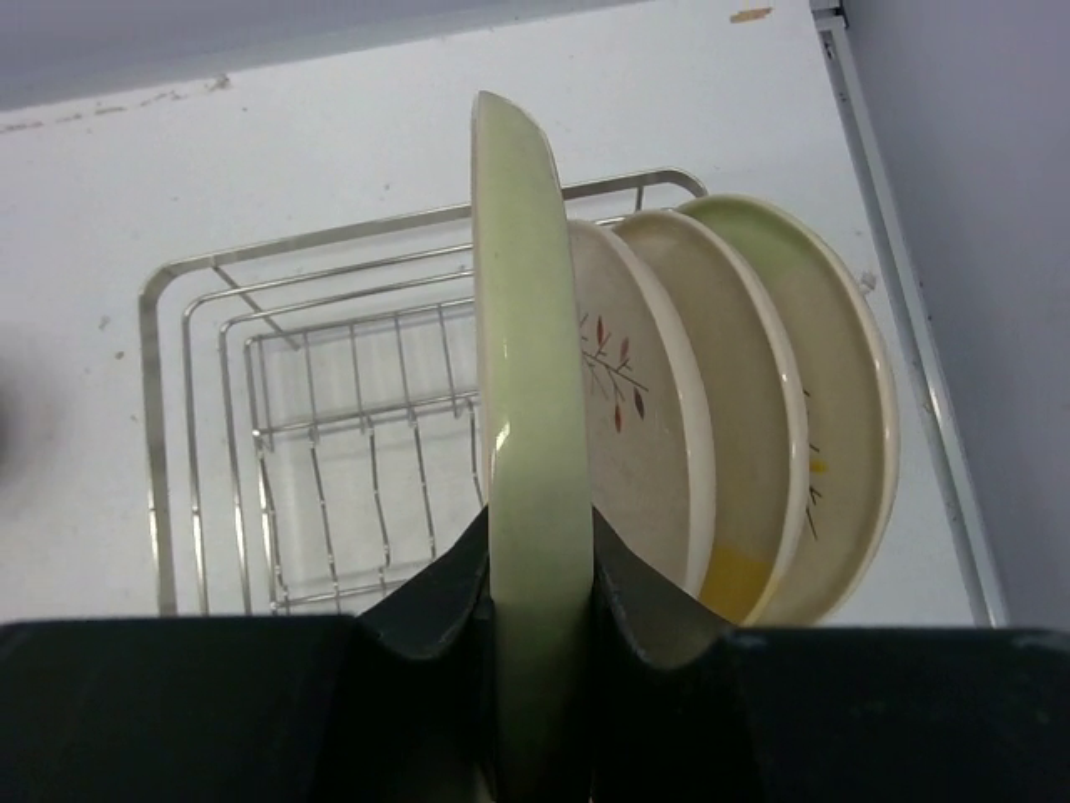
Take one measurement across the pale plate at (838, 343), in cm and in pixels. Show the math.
Actual span: about 15.8 cm
Edges: (770, 204), (845, 598)
Apparent span = sqrt((845 - 770)^2 + (598 - 204)^2) = 401 px
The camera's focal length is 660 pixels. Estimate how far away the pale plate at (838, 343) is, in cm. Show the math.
Depth = focal length * actual span / apparent span = 660 * 15.8 / 401 = 26.0 cm
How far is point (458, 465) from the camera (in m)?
0.43
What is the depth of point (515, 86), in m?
0.48
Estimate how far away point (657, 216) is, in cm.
29.2
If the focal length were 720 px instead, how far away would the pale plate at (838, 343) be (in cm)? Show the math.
Depth = focal length * actual span / apparent span = 720 * 15.8 / 401 = 28.4 cm
